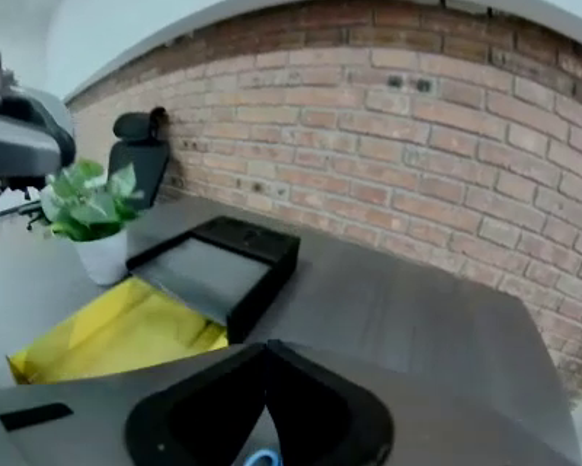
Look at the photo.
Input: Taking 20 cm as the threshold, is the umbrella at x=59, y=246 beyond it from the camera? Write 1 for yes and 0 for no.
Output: Not in frame.
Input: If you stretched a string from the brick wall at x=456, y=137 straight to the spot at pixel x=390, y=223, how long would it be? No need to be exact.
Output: Approx. 27 cm.
